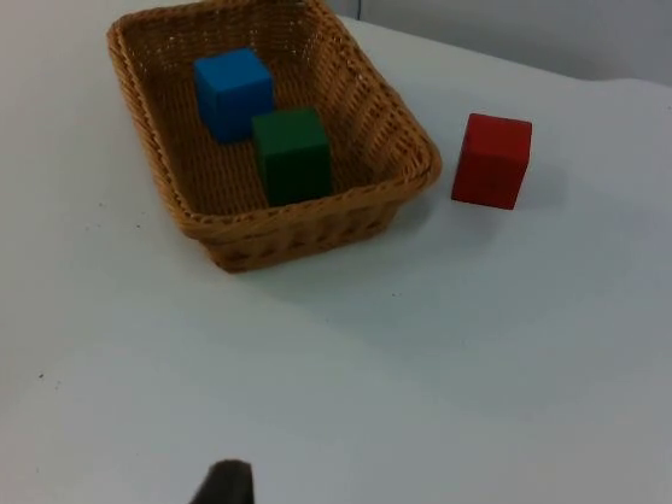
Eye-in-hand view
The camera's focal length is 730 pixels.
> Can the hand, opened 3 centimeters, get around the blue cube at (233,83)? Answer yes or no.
No.
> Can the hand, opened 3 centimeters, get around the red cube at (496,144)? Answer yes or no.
No.
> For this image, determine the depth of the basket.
56.3 centimeters.
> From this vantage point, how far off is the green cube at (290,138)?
53.3 centimeters.
